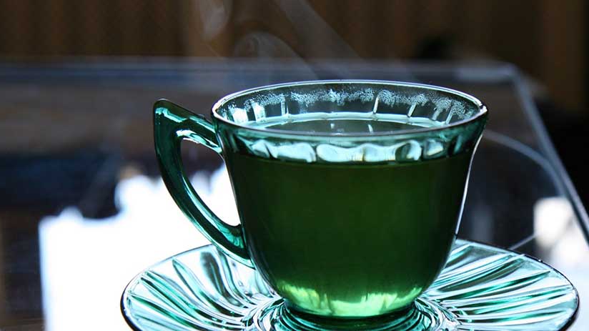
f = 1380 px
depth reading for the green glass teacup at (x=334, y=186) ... 0.427 m
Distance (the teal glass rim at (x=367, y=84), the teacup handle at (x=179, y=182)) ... 0.077 m
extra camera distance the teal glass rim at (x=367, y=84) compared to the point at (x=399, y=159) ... 0.068 m
